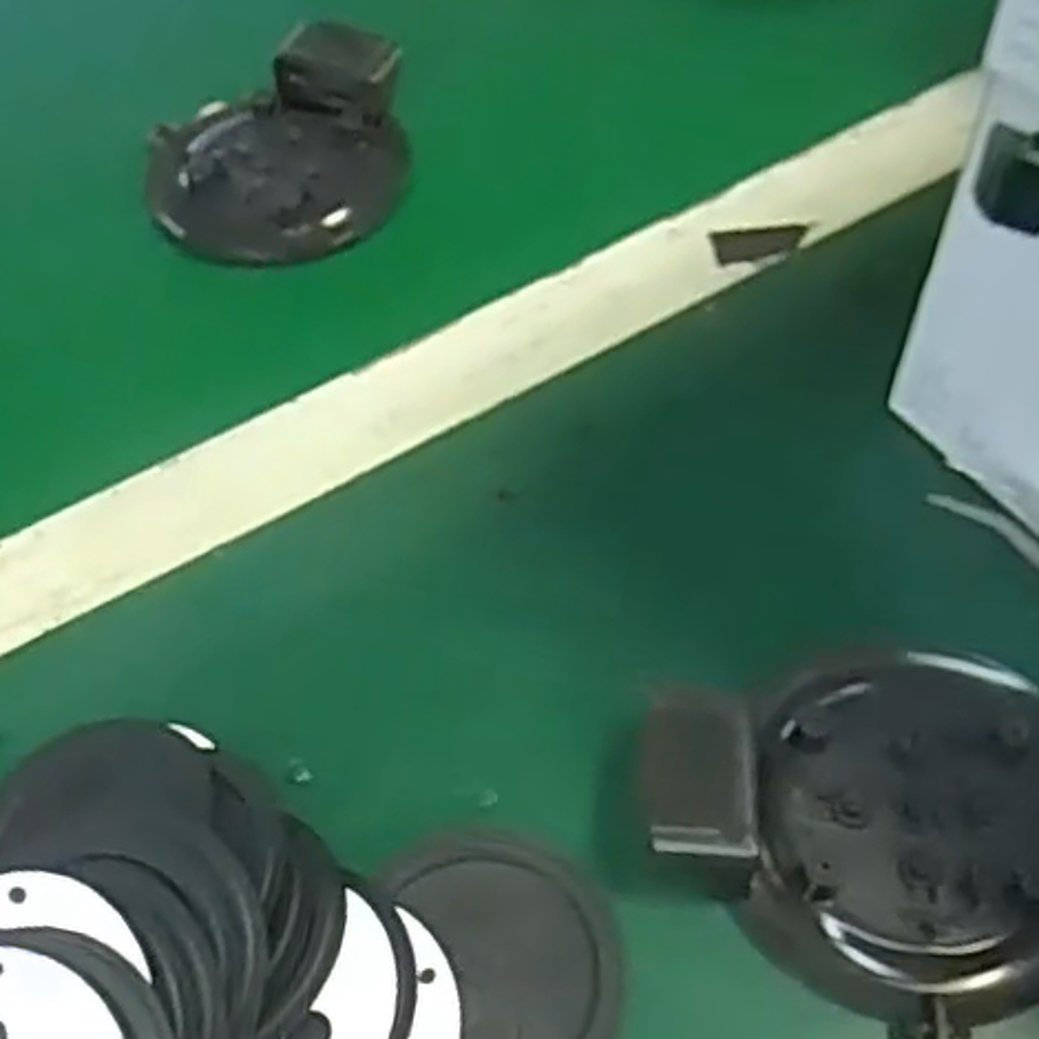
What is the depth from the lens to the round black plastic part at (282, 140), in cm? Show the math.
Opposite edges: (149, 143), (409, 145)
Physical size across the line of sight: about 9.2 cm
Apparent size = sqrt((409 - 149)^2 + (145 - 143)^2) = 260 px
Focal length: about 1250 px
Distance from the camera = focal length * physical size / apparent size = 1250 * 9.2 / 260 = 44.2 cm
